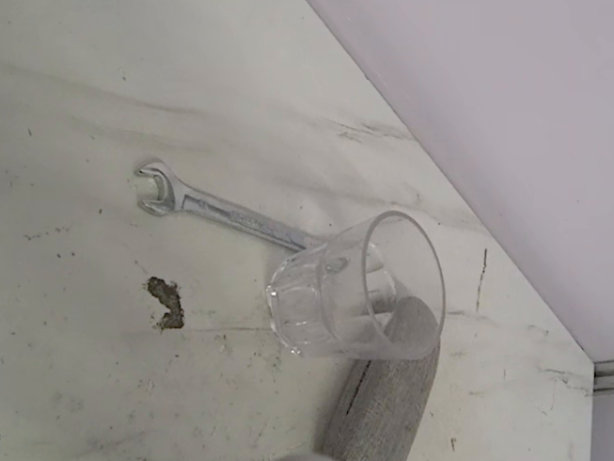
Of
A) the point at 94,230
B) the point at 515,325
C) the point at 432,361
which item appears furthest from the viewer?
the point at 515,325

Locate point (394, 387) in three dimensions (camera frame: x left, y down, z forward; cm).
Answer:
(-6.0, 10.2, 43.4)

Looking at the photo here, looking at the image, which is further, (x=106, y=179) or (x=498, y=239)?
(x=498, y=239)

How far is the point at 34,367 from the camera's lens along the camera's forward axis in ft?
0.980

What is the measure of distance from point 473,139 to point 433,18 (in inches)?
5.00

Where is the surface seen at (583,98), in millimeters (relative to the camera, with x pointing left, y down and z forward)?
(-233, -103, 538)

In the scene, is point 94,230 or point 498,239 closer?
point 94,230

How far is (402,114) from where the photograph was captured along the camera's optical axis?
604mm

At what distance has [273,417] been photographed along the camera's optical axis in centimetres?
39.7

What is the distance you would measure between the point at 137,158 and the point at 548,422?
525mm

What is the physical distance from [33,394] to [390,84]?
39.8 cm

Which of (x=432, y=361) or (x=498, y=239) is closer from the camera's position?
(x=432, y=361)

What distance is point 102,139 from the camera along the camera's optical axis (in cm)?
35.2

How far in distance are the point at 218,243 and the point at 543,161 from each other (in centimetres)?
35.2

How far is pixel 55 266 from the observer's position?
31.7 centimetres

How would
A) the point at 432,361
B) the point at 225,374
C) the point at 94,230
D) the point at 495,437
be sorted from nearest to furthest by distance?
the point at 94,230 → the point at 225,374 → the point at 432,361 → the point at 495,437

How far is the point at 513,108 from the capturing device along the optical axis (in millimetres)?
563

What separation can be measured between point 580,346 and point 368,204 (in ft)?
1.369

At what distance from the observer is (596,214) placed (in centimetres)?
63.0

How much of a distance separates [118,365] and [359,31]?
0.344 meters

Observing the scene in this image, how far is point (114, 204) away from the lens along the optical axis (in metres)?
0.348

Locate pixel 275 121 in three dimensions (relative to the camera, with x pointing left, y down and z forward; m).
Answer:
(0.023, -0.072, 0.458)

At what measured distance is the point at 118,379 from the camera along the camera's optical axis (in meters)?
0.328
